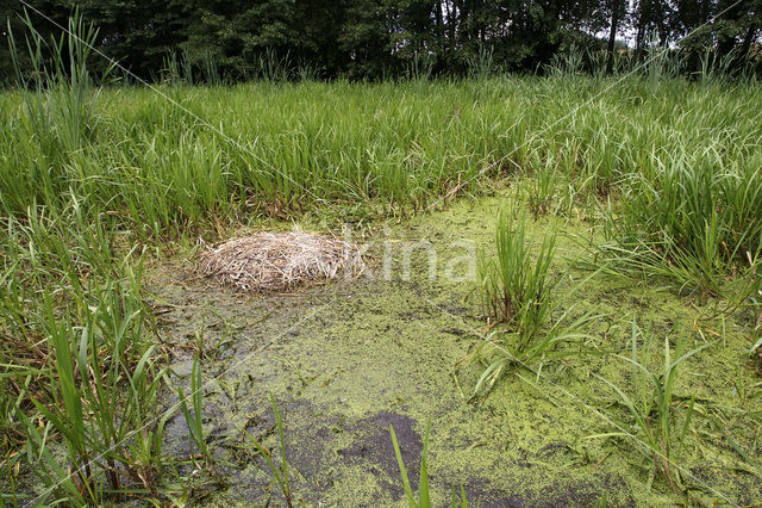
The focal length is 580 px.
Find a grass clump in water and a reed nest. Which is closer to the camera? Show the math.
Grass clump in water: pixel (518, 304), depth ≈ 281.2 cm
Reed nest: pixel (280, 260), depth ≈ 348.4 cm
Depths: 281.2 < 348.4
Closer to the camera: grass clump in water
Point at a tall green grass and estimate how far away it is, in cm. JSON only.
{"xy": [657, 408], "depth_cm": 223.0}
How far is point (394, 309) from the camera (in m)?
3.111
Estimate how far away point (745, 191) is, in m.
3.025
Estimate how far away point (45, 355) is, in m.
2.452
